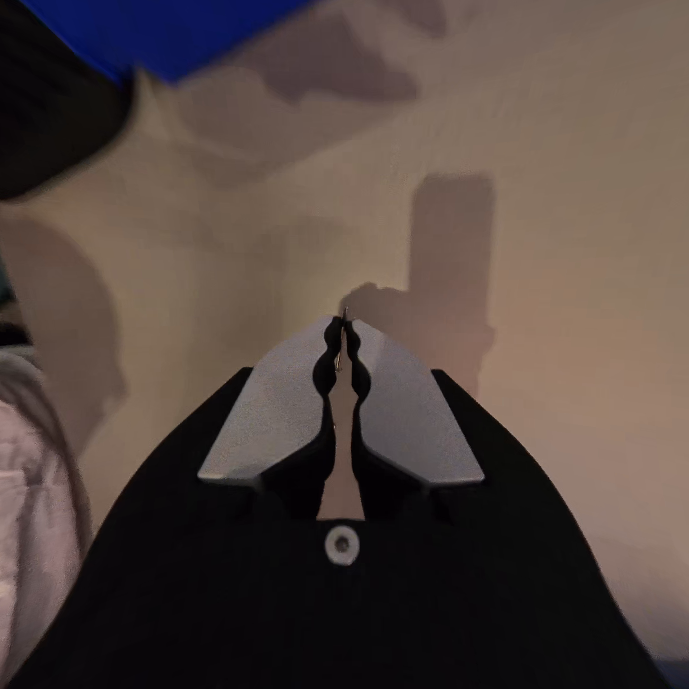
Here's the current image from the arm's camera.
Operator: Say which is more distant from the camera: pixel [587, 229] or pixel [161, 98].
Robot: pixel [161, 98]
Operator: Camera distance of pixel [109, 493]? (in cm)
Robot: 27.2
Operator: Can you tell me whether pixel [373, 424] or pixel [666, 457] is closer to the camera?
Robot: pixel [373, 424]
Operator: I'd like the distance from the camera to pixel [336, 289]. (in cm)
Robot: 20.1
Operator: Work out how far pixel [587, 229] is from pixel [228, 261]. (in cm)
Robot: 23.0
